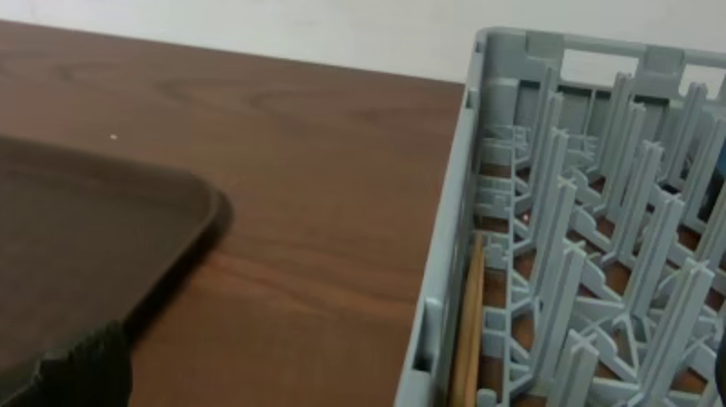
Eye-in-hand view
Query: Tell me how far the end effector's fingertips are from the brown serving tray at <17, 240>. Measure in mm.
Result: 359
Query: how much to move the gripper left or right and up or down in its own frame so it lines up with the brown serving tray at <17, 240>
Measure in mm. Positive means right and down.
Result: -246, 127
